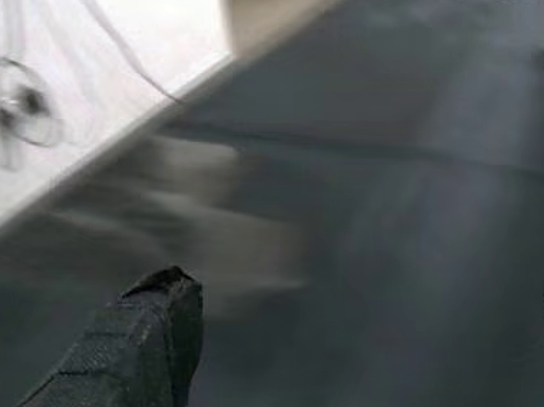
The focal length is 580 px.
> Give an estimate of the distance between point 409,234 and point 40,257.
(1) 5.8 in
(2) 2.9 in
1
> Which is the far one, point 171,298 or point 201,105?
(1) point 201,105
(2) point 171,298
1
> Tell me: point 411,288 or point 40,257, which is nearer the camera?
(1) point 411,288
(2) point 40,257
1
> the depth at point 409,234?
(1) 8.9 in
(2) 14.9 in
1
> Estimate depth: point 254,48.
(1) 17.3 in
(2) 7.9 in
1
> the depth at point 383,262?
(1) 16.6 in
(2) 8.3 in
2
> Between point 411,288 and point 201,105, how far is it?
(1) 1.1 in
(2) 7.7 in
(3) 4.0 in
(4) 2.1 in
2
